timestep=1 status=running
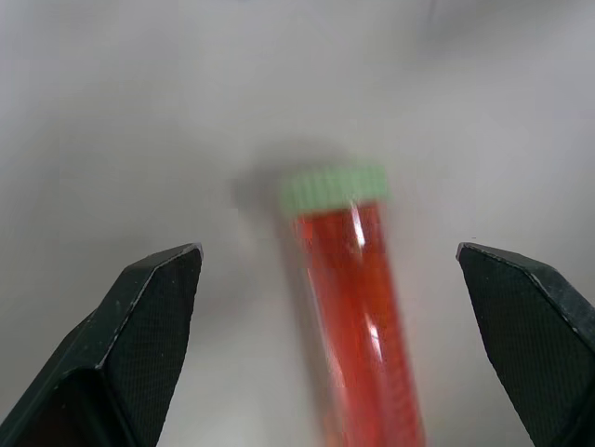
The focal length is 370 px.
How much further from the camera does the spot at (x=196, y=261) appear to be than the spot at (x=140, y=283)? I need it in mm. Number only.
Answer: 27
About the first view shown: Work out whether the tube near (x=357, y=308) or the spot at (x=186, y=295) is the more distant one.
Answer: tube near (x=357, y=308)
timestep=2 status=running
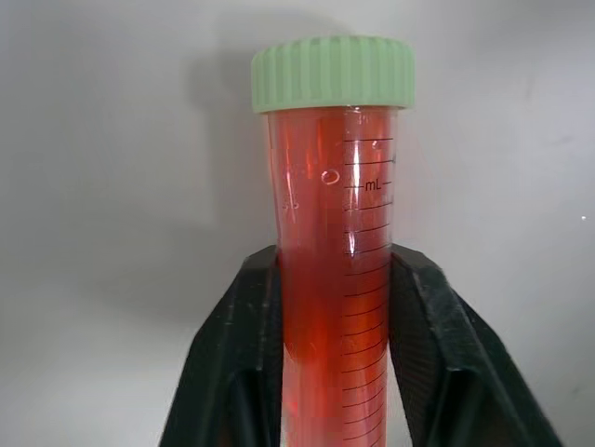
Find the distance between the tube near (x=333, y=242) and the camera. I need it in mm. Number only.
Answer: 80
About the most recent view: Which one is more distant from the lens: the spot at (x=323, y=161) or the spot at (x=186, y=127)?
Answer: spot at (x=186, y=127)
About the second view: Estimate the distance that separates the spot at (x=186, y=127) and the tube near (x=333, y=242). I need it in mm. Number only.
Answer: 50
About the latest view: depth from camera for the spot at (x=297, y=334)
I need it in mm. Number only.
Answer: 90
